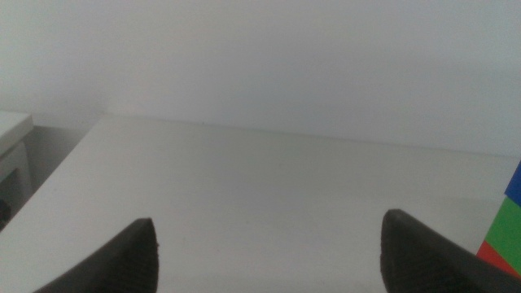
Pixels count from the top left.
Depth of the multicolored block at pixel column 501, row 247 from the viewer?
about 32.0 cm

